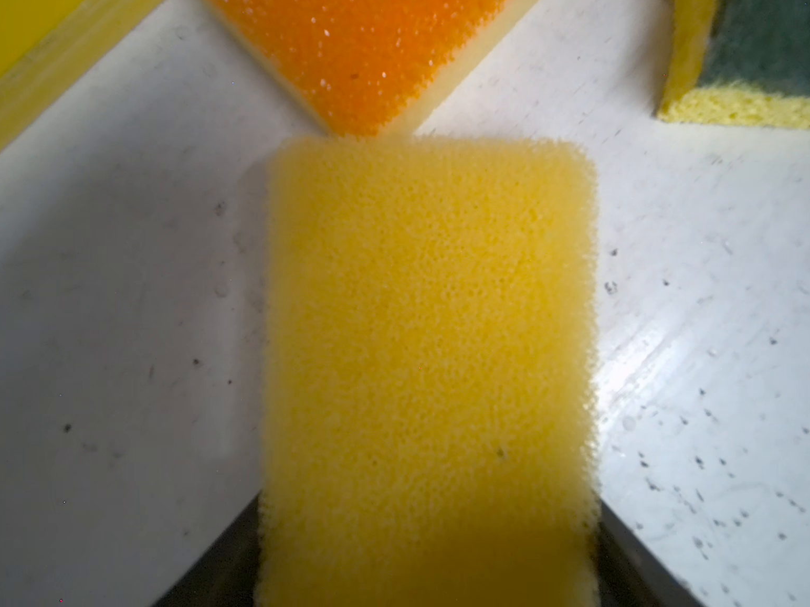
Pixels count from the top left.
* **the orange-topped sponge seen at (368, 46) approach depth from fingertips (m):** 0.04
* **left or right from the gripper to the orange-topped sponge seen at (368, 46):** left
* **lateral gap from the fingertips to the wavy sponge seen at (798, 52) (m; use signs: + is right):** 0.09
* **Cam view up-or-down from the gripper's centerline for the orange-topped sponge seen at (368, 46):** up
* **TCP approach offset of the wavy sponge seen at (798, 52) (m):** 0.03
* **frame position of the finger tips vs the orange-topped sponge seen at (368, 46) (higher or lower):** lower
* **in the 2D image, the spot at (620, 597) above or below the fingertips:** below
